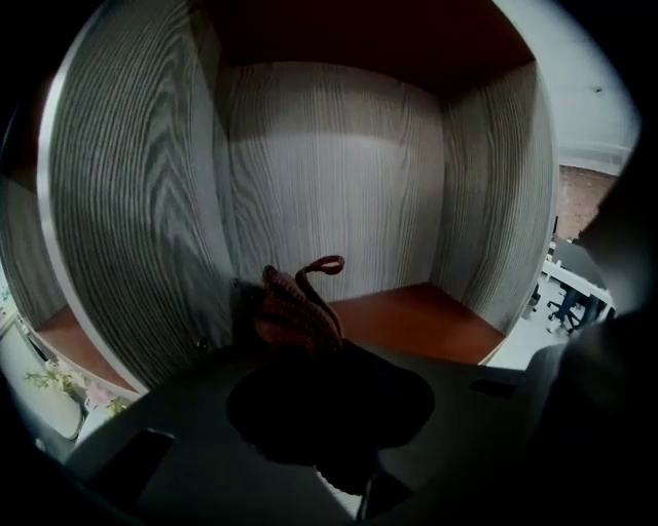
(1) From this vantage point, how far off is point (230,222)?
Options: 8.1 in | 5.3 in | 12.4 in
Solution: 5.3 in
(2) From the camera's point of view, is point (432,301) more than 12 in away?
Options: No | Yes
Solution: No
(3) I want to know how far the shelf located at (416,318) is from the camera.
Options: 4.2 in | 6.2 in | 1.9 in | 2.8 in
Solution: 6.2 in
